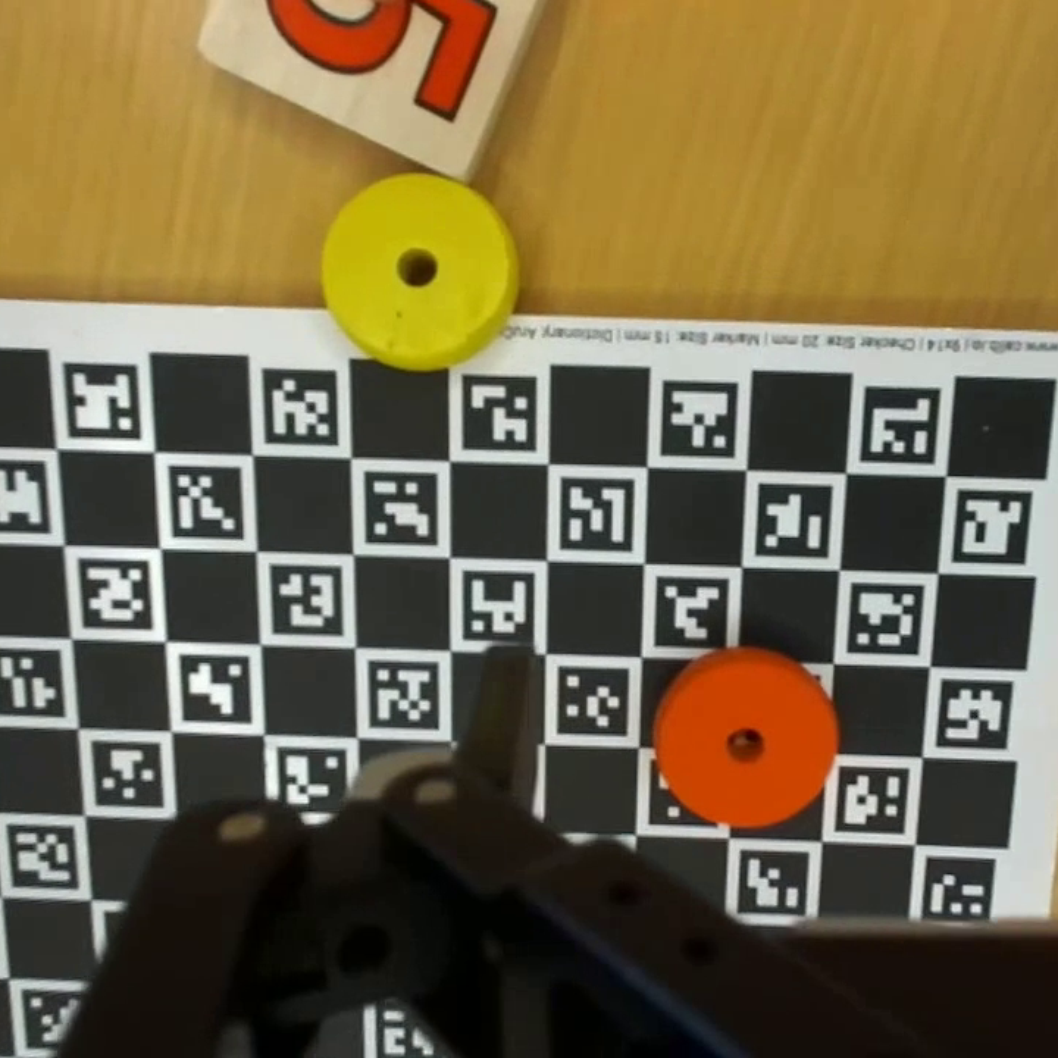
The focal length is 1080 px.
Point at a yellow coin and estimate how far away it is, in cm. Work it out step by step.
Position in the image: (422, 247)
Edges: (360, 192), (478, 349)
Apparent size = sqrt((478 - 360)^2 + (349 - 192)^2) = 196 px
True size: about 3.7 cm
Distance = focal length * true size / apparent size = 1080 * 3.7 / 196 = 20.4 cm
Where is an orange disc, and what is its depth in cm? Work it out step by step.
Position in the image: (748, 717)
Edges: (659, 713), (831, 762)
Apparent size = sqrt((831 - 659)^2 + (762 - 713)^2) = 179 px
True size: about 3.6 cm
Distance = focal length * true size / apparent size = 1080 * 3.6 / 179 = 21.7 cm
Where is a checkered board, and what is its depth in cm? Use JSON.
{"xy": [122, 553], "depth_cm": 22.2}
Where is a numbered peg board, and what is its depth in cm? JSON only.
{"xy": [396, 68], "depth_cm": 19.6}
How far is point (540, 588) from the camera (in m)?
0.222
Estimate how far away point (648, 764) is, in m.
0.229
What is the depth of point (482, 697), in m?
0.138
